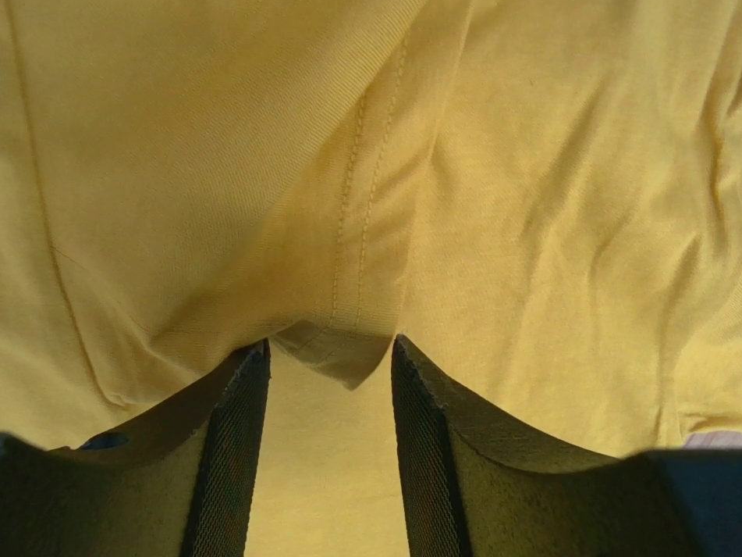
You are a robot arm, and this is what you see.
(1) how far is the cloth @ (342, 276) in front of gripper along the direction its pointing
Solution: 1.2 cm.
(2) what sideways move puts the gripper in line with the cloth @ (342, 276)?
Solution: 0.4 cm to the right.
